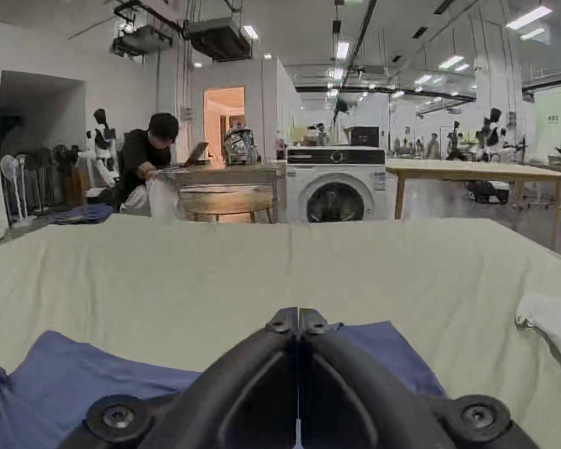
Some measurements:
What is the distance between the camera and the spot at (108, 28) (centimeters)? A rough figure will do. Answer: Approx. 405 cm
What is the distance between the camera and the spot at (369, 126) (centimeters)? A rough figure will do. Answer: Approx. 742 cm
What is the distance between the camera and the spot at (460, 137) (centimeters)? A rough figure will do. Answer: Approx. 531 cm
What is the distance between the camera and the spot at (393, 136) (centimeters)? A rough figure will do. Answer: Approx. 726 cm
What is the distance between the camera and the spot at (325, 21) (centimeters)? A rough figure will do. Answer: Approx. 656 cm
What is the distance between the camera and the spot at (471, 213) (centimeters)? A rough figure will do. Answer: Approx. 322 cm
